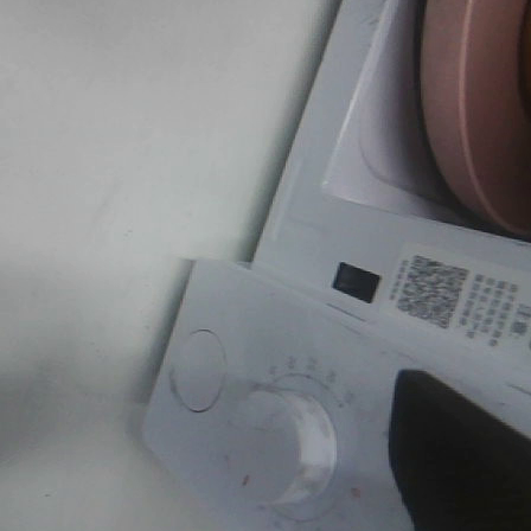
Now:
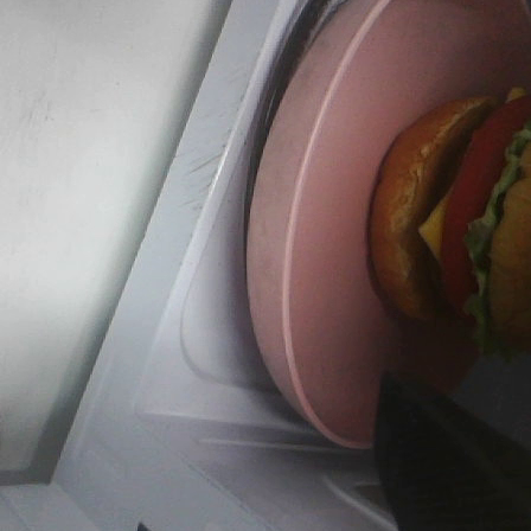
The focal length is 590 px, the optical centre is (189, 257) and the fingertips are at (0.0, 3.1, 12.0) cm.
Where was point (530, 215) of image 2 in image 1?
out of view
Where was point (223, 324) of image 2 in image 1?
[394, 143]
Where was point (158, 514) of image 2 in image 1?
[356, 251]
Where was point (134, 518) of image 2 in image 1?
[334, 261]
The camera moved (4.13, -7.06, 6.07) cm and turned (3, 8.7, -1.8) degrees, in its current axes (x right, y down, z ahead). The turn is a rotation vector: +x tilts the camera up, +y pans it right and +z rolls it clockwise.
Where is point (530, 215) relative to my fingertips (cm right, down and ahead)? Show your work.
Match in image 1: out of view, so can't triangulate
Depth by eye ≈ 21.8 cm
Right of the camera ≈ 12.4 cm
Down from the camera ≈ -1.5 cm
From the fingertips = (right, down, depth) − fingertips = (12.4, -1.5, 21.8) − (0.0, 3.1, 12.0) = (12.4, -4.6, 9.8) cm
Between the fingers? no
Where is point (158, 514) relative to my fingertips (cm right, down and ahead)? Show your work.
Match in image 1: (356, 251)
Lens distortion: small
Without the rotation = (356, 251) rotated by (-3, -8.7, 1.8) degrees = (262, 285)
Parallax in y = 285 − 514 = -229 px
Pixels from centre = 285 − 257 = 28 px
Depth = (focal length × move down − pixels from centre × move ahead) ÷ parallax = (590 × (-7.06) − 28 × 6.07) ÷ (-229) = (-4165.4 − 169.96) ÷ (-229) = -4335.36 ÷ (-229) = 18.9 cm
Right of the camera = (x − centre x) × depth ÷ focal length = (158 − 189) × 18.9 ÷ 590 = -1.0 cm
Down from the camera = (y − centre y) × depth ÷ focal length = (514 − 257) × 18.9 ÷ 590 = 8.2 cm
From the fingertips = (right, down, depth) − fingertips = (-1.0, 8.2, 18.9) − (0.0, 3.1, 12.0) = (-1.0, 5.1, 6.9) cm
Between the fingers? no
